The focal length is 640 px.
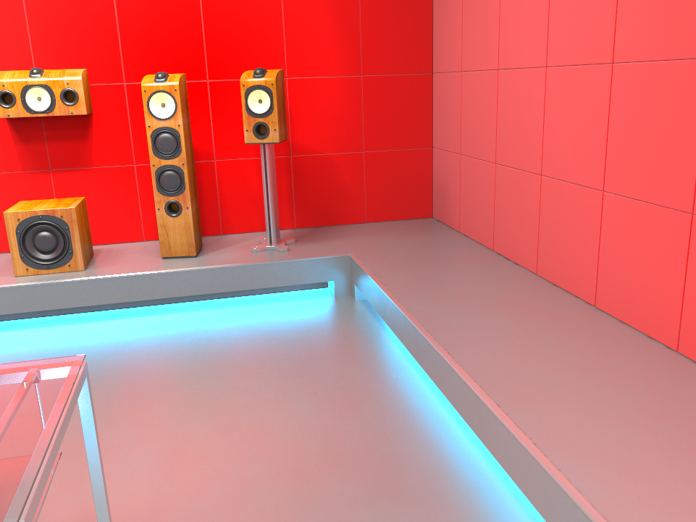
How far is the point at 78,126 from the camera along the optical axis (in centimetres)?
395

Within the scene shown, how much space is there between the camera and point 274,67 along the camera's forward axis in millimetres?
4120

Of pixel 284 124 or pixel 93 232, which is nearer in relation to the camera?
pixel 284 124

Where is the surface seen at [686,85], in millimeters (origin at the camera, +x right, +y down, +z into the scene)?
(1120, -579, 2116)

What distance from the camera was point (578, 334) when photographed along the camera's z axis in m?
2.47

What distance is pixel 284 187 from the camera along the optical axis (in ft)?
14.2

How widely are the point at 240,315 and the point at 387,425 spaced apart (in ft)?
4.66

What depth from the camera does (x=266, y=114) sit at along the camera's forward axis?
3635 millimetres

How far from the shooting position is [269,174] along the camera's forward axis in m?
3.78

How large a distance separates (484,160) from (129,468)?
98.9 inches

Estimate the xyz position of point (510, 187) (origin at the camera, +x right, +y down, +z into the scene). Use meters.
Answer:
(0.86, -0.39, 3.40)

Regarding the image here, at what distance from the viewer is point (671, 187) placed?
7.32ft

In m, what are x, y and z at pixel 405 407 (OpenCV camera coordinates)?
(0.22, 0.56, 2.48)

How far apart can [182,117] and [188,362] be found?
1.41m

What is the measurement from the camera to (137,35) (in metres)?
3.89

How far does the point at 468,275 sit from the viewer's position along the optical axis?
325cm

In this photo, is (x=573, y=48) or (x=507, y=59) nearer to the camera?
(x=573, y=48)

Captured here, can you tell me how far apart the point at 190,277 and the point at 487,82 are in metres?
1.97

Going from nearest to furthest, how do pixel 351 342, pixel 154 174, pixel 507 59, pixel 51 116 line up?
1. pixel 351 342
2. pixel 507 59
3. pixel 154 174
4. pixel 51 116

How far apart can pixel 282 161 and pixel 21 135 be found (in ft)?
5.22

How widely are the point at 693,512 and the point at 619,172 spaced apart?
142cm

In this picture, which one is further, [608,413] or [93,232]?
[93,232]

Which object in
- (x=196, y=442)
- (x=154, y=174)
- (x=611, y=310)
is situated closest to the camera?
(x=196, y=442)
